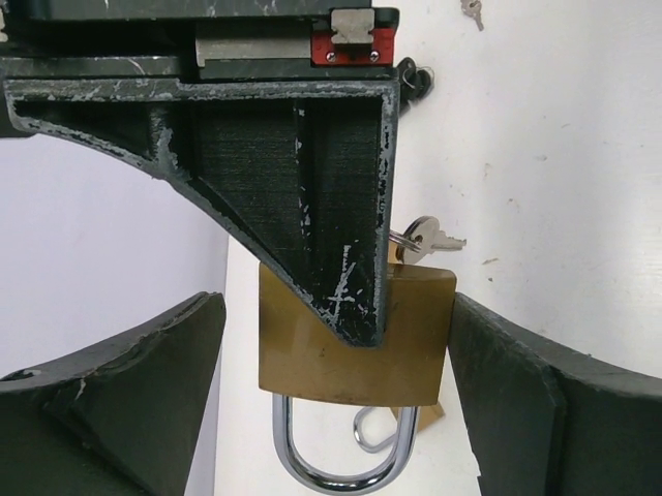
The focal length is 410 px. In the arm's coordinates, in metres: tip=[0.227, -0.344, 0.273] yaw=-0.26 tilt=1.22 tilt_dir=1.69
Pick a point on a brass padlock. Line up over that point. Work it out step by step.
Brass padlock: pixel (306, 364)
Where the gripper would land: (331, 301)
Offset right in the picture: about 0.000 m
Offset up in the picture: about -0.022 m
Picture right, in the arm's axes = (cos(yaw), sin(yaw)) = (cos(-0.26), sin(-0.26)) = (0.966, -0.257)
Picture up, in the arm's axes = (-sin(yaw), cos(yaw)) = (0.257, 0.966)
Move = offset right * picture right + offset up * picture up = 0.000 * (0.966, -0.257) + (-0.022) * (0.257, 0.966) = (-0.006, -0.021) m
Goal = tip + move = (0.227, -0.344) + (-0.006, -0.021) = (0.221, -0.365) m
Length of the move = sqrt((-0.006)^2 + (-0.021)^2) = 0.022 m
Lined up already (within 0.02 m)? 0.022 >= 0.02, so no
